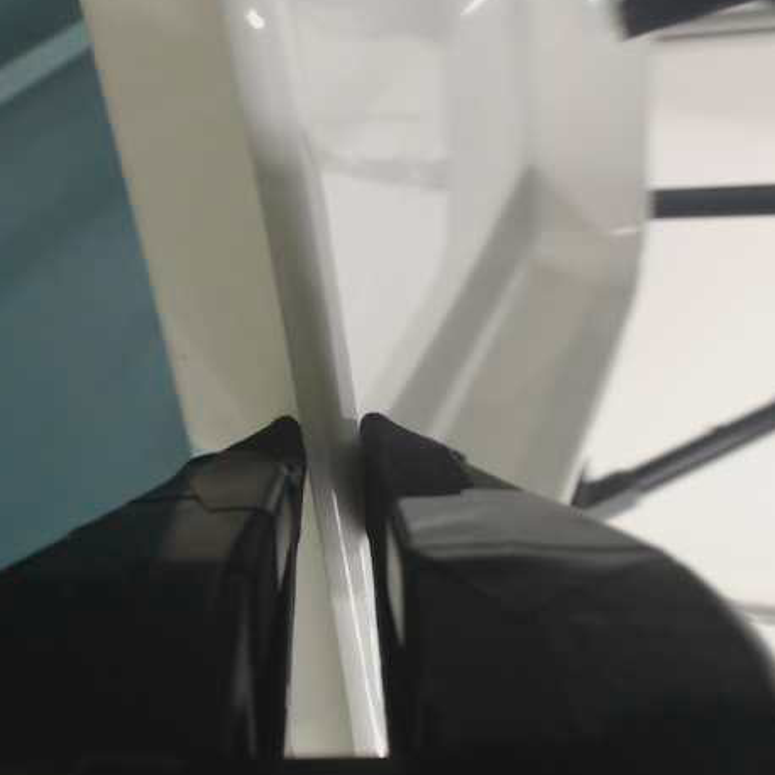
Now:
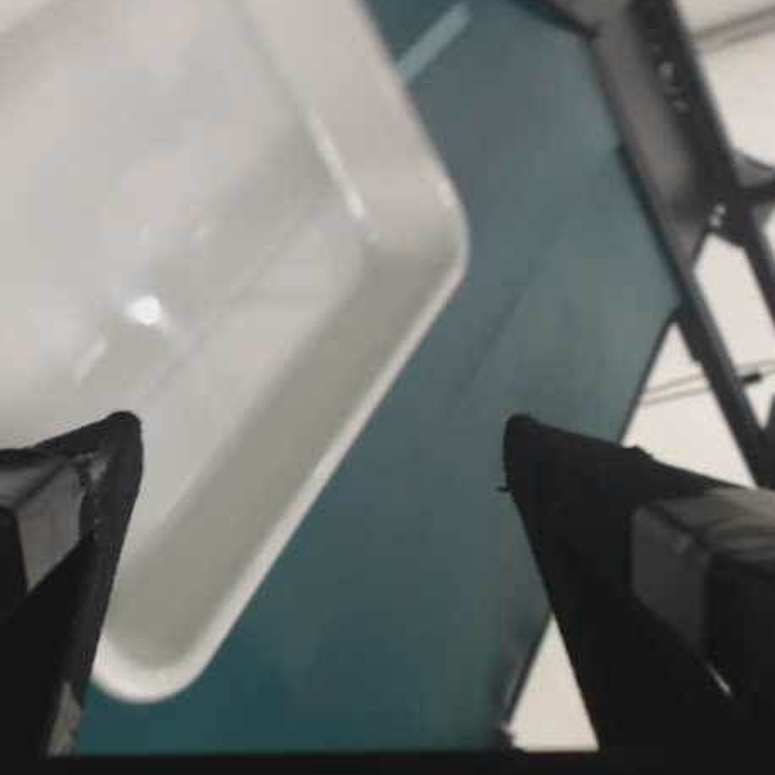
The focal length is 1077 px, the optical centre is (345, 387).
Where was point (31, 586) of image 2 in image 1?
on the gripper
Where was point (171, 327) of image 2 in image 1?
out of view
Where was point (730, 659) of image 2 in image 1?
on the gripper
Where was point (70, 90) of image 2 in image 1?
out of view
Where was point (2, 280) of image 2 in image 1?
out of view
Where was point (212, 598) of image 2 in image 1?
out of view
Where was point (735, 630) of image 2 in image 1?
on the gripper
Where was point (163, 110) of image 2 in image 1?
out of view
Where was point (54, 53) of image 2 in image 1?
out of view
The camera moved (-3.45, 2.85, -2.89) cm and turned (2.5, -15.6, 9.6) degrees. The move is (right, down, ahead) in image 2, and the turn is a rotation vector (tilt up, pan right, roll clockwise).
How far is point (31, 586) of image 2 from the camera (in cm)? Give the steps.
Same point in image 1: it moves with the camera, so can't triangulate
Depth: about 11.2 cm
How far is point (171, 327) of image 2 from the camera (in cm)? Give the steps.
Same point in image 1: out of view, so can't triangulate
Depth: about 43.2 cm
